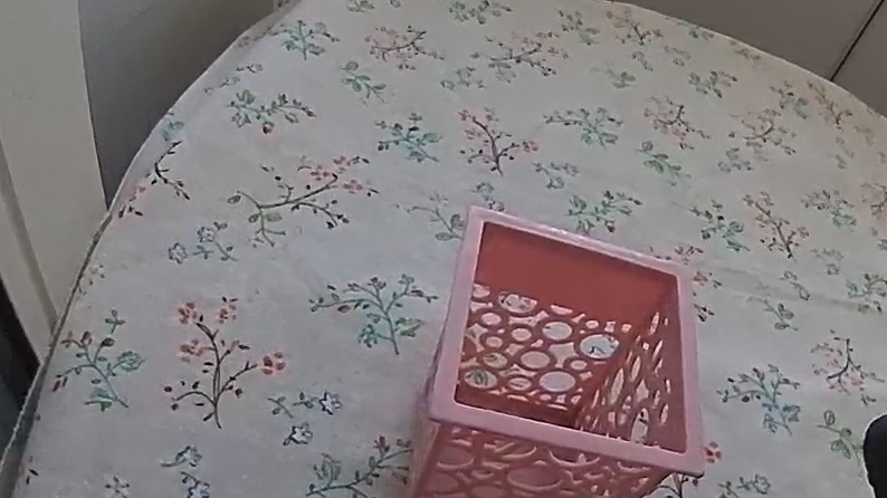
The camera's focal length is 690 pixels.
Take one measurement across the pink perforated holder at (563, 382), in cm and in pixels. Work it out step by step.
Actual size ≈ 7.7 cm
Edge pixels: (433, 366), (701, 435)
Size in pixels = √((701 - 433)² + (435 - 366)²) = 277 px
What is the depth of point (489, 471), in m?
0.201
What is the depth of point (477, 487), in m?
0.212
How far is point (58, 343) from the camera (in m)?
0.234
